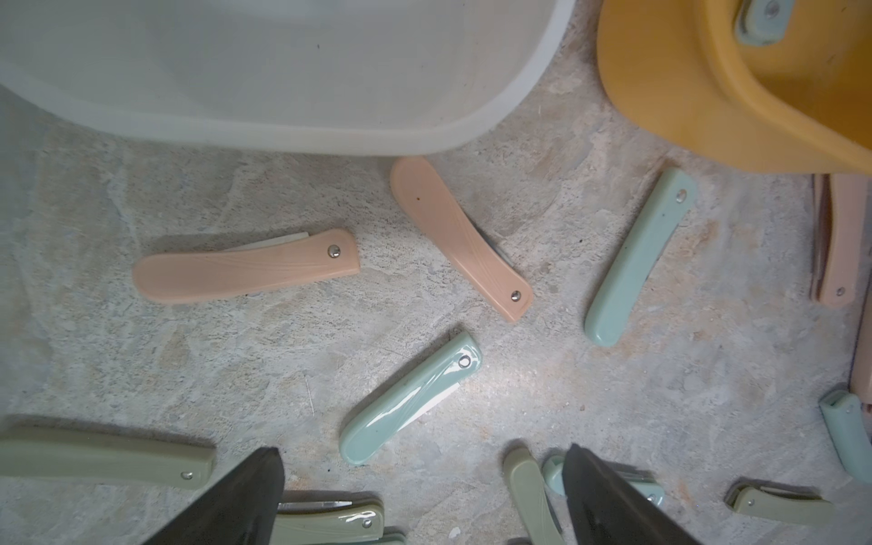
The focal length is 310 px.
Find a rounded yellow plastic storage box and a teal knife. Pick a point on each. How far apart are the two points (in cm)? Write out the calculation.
Rounded yellow plastic storage box: at (770, 108), depth ≈ 9.8 cm
Teal knife: at (428, 384), depth ≈ 16.9 cm
Gap in the image plane ≈ 15.1 cm
Depth gap = 16.9 - 9.8 = 7.1 cm
Distance = √(gap in the image plane² + depth gap²) = √(15.1² + 7.1²) = 16.7 cm
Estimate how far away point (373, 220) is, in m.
0.154
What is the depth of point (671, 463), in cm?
22.3
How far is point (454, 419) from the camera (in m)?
0.187
